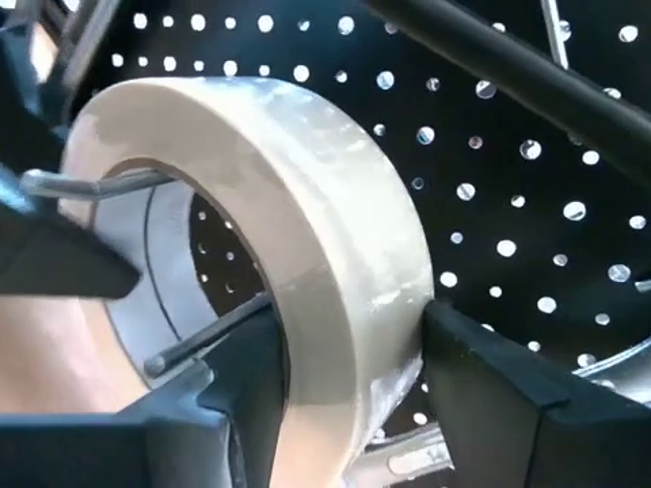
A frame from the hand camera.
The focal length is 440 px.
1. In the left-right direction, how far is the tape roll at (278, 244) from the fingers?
18 millimeters to the left.
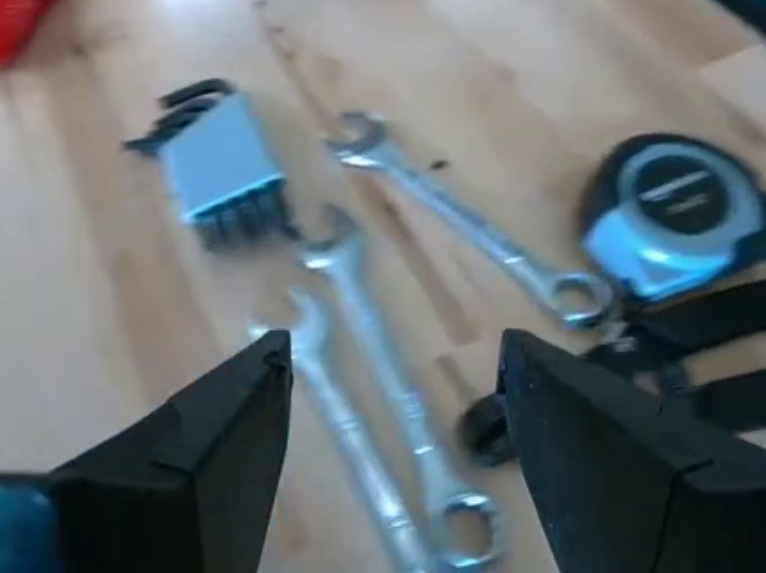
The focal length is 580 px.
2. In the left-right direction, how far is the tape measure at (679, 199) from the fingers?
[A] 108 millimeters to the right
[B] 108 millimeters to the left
[A]
